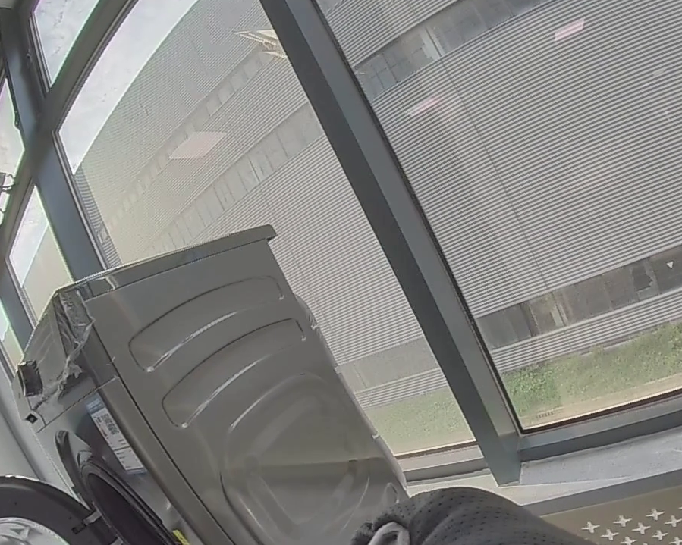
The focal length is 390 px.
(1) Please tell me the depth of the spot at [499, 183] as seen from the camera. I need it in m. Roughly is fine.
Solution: 0.89
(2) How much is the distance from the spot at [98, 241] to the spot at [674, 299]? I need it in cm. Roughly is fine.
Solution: 228
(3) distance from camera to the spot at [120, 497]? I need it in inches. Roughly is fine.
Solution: 28
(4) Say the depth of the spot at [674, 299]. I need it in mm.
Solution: 736
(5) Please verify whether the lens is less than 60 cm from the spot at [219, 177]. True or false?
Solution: false
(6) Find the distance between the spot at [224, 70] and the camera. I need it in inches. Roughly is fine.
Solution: 47
